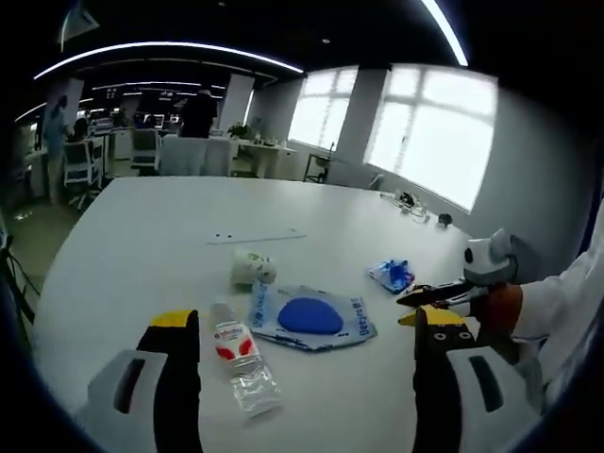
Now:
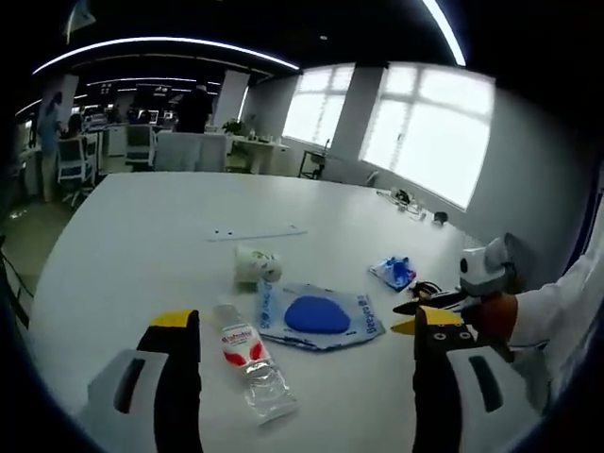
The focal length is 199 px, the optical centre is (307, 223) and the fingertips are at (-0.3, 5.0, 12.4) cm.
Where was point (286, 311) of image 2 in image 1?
[280, 311]
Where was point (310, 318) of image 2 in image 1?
[303, 319]
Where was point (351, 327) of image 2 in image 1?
[344, 329]
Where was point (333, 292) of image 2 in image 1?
[327, 293]
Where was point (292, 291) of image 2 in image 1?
[286, 292]
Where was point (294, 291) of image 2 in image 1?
[289, 292]
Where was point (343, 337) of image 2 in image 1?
[335, 338]
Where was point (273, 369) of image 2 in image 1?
[260, 364]
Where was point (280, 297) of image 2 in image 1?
[275, 298]
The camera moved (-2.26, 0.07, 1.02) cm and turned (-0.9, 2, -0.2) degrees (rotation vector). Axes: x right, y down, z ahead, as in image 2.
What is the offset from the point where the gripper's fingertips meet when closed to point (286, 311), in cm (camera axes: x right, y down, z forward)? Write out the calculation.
In image 1: (280, 311)
Lens distortion: too large to triangulate
Estimated depth ≈ 29.5 cm
Right of the camera ≈ -3.3 cm
Down from the camera ≈ 14.0 cm
Offset = (right, down, depth) − fingertips = (-3.3, 14.0, 29.5) − (-0.3, 5.0, 12.4) = (-3.0, 9.0, 17.1) cm
Between the fingers? no
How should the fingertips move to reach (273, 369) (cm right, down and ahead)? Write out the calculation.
In image 1: (260, 364)
Lens distortion: too large to triangulate
Estimated depth ≈ 16.8 cm
Right of the camera ≈ -3.6 cm
Down from the camera ≈ 15.5 cm
Offset = (right, down, depth) − fingertips = (-3.6, 15.5, 16.8) − (-0.3, 5.0, 12.4) = (-3.3, 10.5, 4.4) cm
Between the fingers? no
